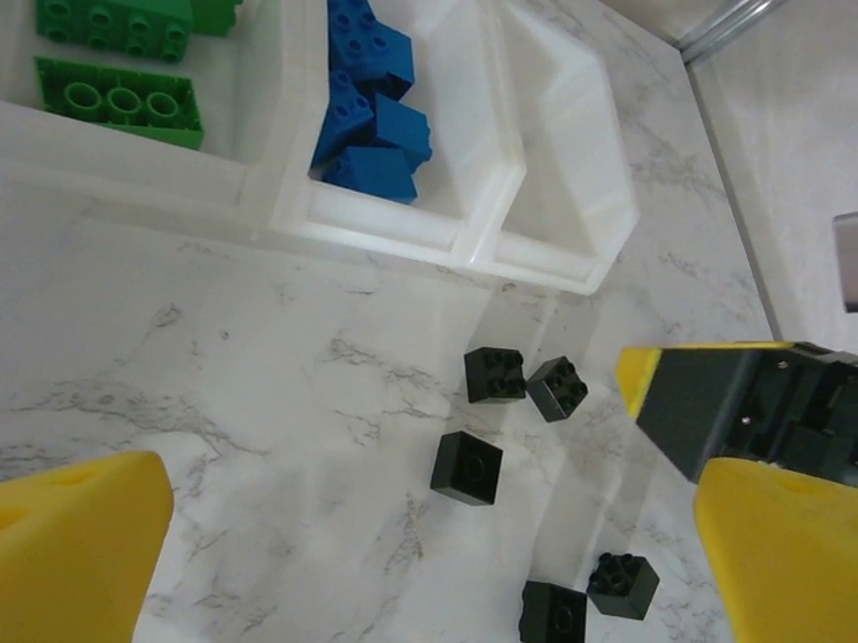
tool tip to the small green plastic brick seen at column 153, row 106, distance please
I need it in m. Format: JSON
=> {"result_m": 0.242}
